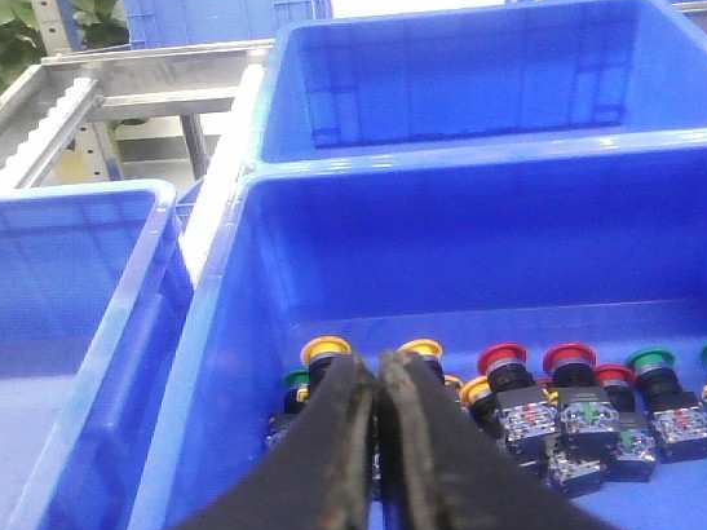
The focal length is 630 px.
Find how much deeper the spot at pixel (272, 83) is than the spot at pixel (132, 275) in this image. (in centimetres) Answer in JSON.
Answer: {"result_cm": 20.5}
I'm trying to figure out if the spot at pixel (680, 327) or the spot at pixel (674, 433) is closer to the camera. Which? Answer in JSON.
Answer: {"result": "spot at pixel (674, 433)"}
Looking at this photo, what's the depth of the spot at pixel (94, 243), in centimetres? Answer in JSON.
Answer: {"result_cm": 52.4}
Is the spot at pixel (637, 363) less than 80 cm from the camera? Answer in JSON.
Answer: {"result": true}
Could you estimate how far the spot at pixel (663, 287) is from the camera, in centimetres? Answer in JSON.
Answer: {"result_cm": 54.4}
